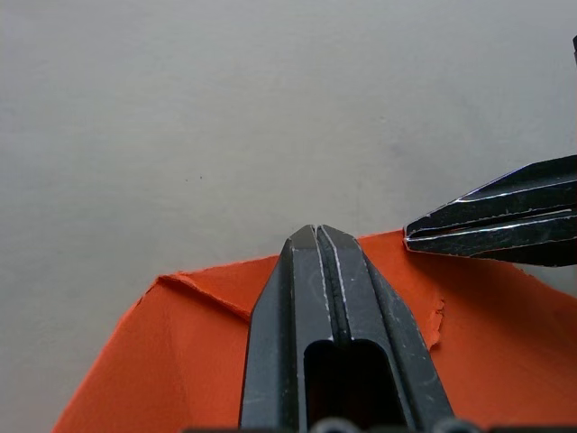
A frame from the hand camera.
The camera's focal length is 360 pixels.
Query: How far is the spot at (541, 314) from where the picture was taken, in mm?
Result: ~125 mm.
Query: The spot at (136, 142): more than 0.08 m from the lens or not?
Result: Yes.
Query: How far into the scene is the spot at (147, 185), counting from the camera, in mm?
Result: ~104 mm.
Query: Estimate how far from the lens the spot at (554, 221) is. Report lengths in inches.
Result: ~4.1 in.
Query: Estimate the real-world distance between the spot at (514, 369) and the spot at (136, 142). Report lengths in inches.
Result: ~5.3 in.
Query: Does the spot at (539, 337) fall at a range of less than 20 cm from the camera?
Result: Yes.
